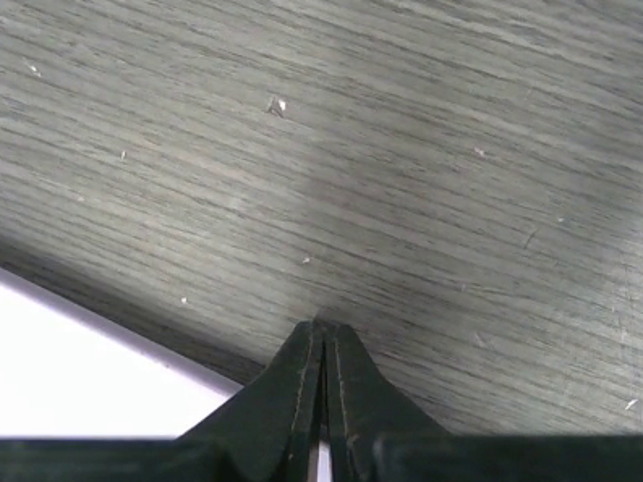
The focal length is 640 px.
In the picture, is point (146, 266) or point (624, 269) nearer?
point (624, 269)

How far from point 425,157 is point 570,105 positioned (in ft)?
0.104

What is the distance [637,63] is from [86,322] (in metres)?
0.138

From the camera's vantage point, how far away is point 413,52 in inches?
5.32

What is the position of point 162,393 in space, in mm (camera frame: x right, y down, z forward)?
(-40, 39, 160)

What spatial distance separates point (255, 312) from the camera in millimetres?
154

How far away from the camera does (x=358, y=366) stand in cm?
11.0

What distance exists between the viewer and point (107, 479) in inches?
1.27

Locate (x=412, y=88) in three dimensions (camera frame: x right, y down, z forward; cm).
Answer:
(1.9, -3.3, 13.7)

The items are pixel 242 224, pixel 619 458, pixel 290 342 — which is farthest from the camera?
pixel 242 224

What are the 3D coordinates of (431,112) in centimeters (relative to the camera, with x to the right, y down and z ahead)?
(2.4, -2.8, 13.7)

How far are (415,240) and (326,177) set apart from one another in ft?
0.080

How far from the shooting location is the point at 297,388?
0.324 ft

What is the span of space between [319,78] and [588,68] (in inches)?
2.20

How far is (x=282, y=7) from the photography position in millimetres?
139

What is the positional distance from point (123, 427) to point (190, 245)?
0.053 metres

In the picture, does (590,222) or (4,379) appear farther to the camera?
(4,379)

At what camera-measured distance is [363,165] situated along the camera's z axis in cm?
14.2

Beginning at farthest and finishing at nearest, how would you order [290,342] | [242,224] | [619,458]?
[242,224] > [290,342] > [619,458]

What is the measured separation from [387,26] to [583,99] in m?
0.043

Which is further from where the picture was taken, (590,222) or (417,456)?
(590,222)

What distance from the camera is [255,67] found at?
0.467ft

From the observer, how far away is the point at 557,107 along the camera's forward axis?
0.132 meters
